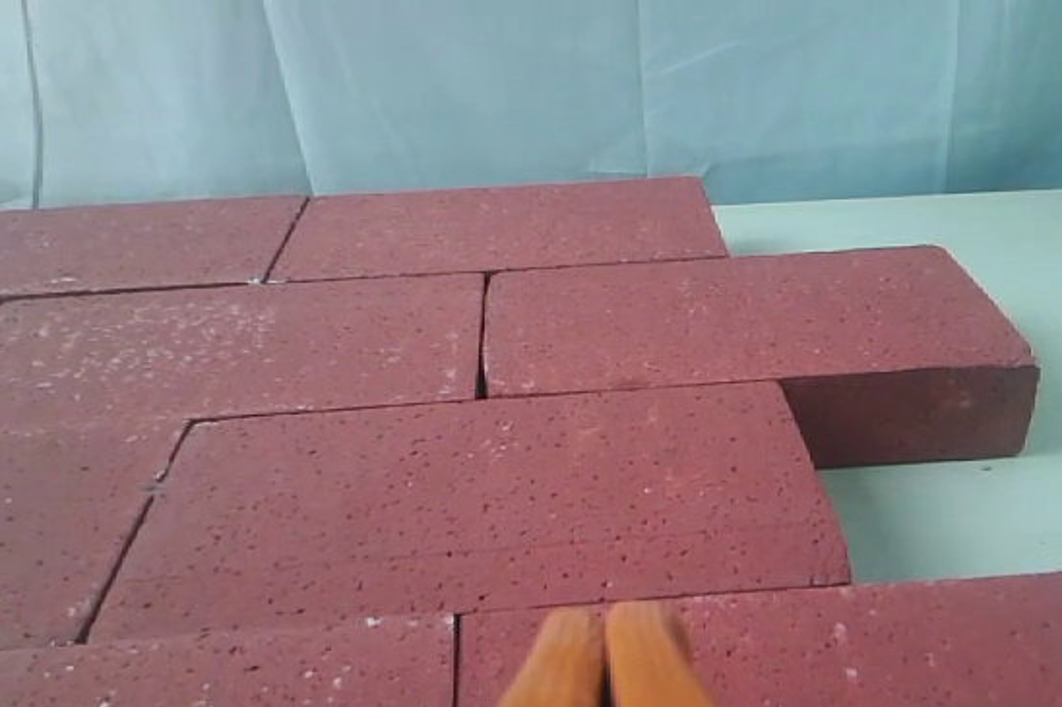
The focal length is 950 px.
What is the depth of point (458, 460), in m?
0.36
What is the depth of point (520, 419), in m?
0.38
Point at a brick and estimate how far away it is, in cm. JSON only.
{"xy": [898, 363], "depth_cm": 40.2}
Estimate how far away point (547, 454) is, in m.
0.36
